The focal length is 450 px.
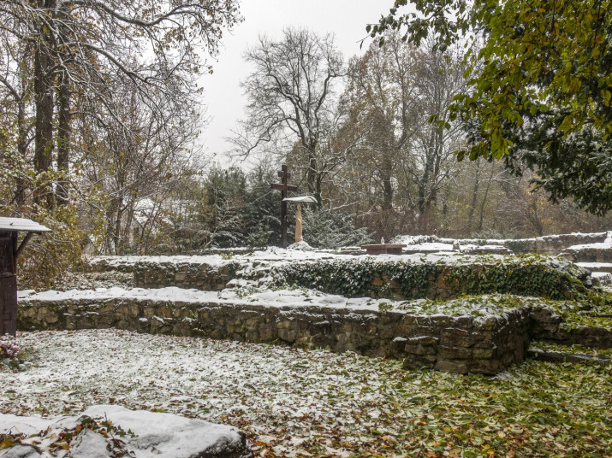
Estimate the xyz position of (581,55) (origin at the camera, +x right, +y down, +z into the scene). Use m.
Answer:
(1.83, -1.15, 3.01)

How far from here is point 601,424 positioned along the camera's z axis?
3.68 metres

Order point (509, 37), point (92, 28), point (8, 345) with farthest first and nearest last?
point (92, 28), point (8, 345), point (509, 37)

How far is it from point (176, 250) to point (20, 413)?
36.7 ft

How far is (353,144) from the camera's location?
2084 cm

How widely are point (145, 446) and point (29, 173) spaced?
781 cm

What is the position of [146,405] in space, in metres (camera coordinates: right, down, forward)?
(-1.41, 1.56, 4.02)

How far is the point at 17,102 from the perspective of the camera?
27.3 feet

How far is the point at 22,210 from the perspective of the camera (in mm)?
8209

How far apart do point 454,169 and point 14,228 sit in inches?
851

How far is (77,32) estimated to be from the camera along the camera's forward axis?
8.13 meters

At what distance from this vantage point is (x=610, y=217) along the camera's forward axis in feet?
76.9

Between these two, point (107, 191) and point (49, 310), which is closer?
point (49, 310)

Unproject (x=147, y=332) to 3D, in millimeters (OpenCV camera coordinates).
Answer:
(-2539, 1661, 7236)

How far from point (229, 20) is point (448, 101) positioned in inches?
559

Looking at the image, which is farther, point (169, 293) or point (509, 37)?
point (169, 293)

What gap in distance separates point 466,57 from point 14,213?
8111 mm

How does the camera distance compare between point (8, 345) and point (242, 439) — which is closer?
point (242, 439)

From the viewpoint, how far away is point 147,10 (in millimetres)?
9443

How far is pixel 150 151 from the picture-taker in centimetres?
1362

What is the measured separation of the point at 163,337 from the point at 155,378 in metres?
2.17

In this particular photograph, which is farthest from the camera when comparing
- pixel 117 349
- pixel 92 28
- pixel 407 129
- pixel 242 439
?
pixel 407 129

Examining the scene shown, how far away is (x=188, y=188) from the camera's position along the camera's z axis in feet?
46.0
